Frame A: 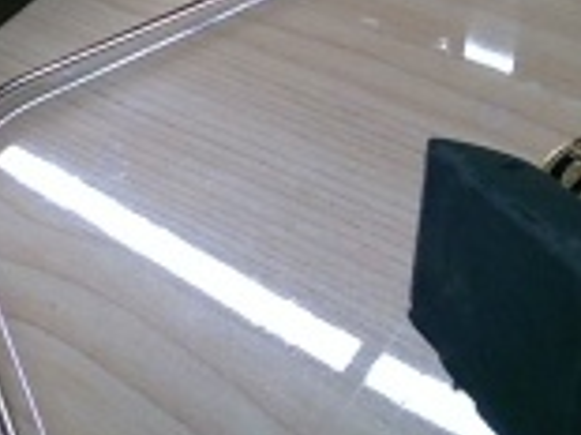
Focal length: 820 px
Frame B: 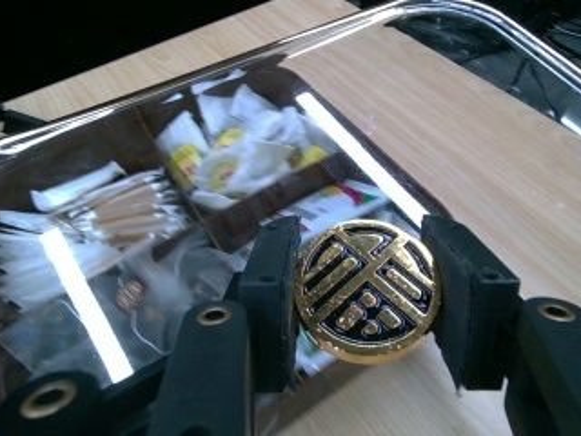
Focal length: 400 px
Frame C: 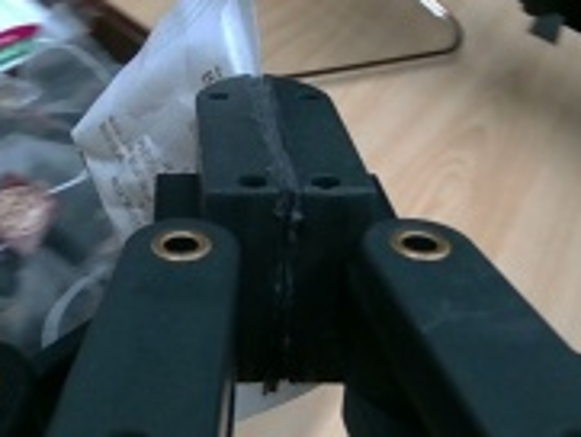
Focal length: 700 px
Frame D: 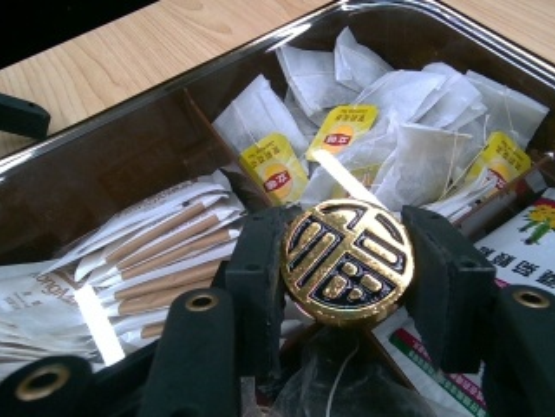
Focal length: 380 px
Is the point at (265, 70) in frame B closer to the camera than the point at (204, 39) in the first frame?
nope
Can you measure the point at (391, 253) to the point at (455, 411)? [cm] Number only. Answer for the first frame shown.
3.7
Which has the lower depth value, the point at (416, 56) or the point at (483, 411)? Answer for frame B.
point at (483, 411)
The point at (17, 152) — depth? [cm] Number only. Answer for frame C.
20.8
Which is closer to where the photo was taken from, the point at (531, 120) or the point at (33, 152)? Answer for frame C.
point at (33, 152)
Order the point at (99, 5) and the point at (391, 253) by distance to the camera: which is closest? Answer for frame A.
point at (391, 253)
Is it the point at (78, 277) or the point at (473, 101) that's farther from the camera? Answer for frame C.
point at (473, 101)
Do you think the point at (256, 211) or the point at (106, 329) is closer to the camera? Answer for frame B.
point at (106, 329)
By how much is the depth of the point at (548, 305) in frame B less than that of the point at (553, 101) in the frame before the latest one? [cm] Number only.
38.9
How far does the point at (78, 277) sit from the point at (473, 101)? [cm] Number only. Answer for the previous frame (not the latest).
29.6
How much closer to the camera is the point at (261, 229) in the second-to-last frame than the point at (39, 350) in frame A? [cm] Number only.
9.5
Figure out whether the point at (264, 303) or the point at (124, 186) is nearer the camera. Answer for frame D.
point at (264, 303)
